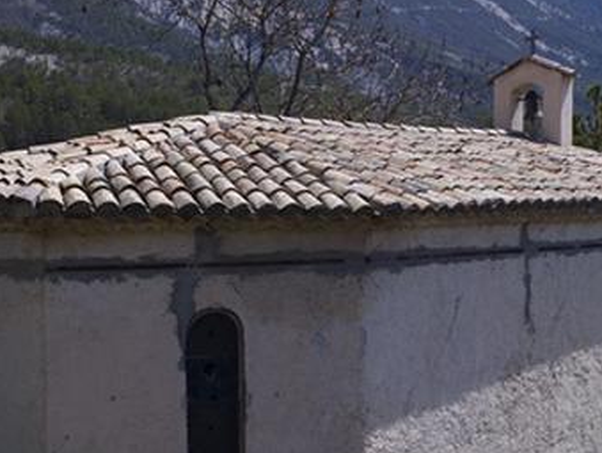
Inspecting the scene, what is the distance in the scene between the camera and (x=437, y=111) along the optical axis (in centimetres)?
2925

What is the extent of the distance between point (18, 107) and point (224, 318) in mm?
42492

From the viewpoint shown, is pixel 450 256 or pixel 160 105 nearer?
pixel 450 256

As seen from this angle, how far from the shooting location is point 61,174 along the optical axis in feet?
30.0

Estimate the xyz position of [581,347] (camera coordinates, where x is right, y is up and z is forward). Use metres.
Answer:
(2.83, -1.22, 12.14)

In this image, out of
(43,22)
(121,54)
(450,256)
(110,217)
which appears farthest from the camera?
(43,22)

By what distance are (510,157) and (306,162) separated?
12.5ft

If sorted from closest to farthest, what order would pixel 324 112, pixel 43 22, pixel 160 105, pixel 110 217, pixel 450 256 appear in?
pixel 110 217
pixel 450 256
pixel 324 112
pixel 160 105
pixel 43 22

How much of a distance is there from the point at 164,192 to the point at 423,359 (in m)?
2.67

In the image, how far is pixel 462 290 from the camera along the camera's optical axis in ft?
34.7

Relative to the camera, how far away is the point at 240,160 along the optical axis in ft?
32.7

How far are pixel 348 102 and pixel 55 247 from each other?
1900 cm

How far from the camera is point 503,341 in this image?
11078 millimetres

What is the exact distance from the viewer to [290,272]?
9.43m

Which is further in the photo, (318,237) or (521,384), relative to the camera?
(521,384)

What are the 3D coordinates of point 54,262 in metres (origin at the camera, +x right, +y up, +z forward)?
(-1.84, -0.27, 9.11)

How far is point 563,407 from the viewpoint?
1190 cm

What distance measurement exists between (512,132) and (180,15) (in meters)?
12.8

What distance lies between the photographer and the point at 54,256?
911cm

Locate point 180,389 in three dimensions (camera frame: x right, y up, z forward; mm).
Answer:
(-922, -1248, 9247)

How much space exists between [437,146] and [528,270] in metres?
1.98

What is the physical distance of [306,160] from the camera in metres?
10.0
